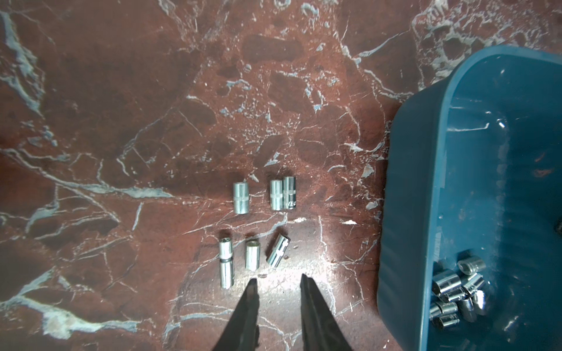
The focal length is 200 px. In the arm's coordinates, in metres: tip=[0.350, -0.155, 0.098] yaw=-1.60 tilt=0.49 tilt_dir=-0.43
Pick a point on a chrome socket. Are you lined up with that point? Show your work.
Chrome socket: pixel (282, 243)
Where the gripper would land: (262, 233)
Error right in the picture: about 0.015 m
Error up in the picture: about -0.007 m
Picture right, in the arm's axes = (cos(yaw), sin(yaw)) = (cos(-1.60), sin(-1.60)) = (-0.029, -1.000)
Picture up, in the arm's axes = (-sin(yaw), cos(yaw)) = (1.000, -0.029)
Move = error right * picture right + error up * picture up = 0.015 * (-0.029, -1.000) + (-0.007) * (1.000, -0.029) = (-0.007, -0.015) m
New position = tip + move = (0.350, -0.155) + (-0.007, -0.015) = (0.343, -0.170) m
Length of the move = sqrt((-0.007)^2 + (-0.015)^2) = 0.017 m
Lined up (within 0.02 m)? 0.017 < 0.02, so yes
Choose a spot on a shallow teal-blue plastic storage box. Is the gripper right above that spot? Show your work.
Shallow teal-blue plastic storage box: pixel (475, 172)
Where the gripper would land: (262, 233)
Error right in the picture: about 0.222 m
Error up in the picture: about 0.049 m
Picture right, in the arm's axes = (cos(yaw), sin(yaw)) = (cos(-1.60), sin(-1.60)) = (-0.029, -1.000)
Picture up, in the arm's axes = (-sin(yaw), cos(yaw)) = (1.000, -0.029)
Move = error right * picture right + error up * picture up = 0.222 * (-0.029, -1.000) + 0.049 * (1.000, -0.029) = (0.043, -0.223) m
New position = tip + move = (0.350, -0.155) + (0.043, -0.223) = (0.393, -0.378) m
Length of the move = sqrt(0.043^2 + (-0.223)^2) = 0.227 m
Lined up (within 0.02 m)? 0.227 >= 0.02, so no
